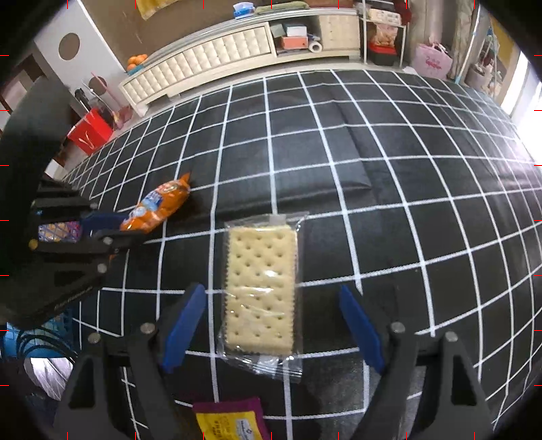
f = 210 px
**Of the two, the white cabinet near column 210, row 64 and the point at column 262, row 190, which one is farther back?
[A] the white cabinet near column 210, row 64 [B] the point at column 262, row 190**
A

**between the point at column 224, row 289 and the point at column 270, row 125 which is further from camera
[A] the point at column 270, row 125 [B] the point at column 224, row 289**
A

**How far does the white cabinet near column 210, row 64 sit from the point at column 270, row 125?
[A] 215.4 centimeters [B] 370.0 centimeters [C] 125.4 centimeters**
C

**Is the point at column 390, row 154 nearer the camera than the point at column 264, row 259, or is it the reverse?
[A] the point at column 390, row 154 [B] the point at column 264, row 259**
B

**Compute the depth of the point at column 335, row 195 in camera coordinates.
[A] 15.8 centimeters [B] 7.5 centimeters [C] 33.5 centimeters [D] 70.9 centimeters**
A

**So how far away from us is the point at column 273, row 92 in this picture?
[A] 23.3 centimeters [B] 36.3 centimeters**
A

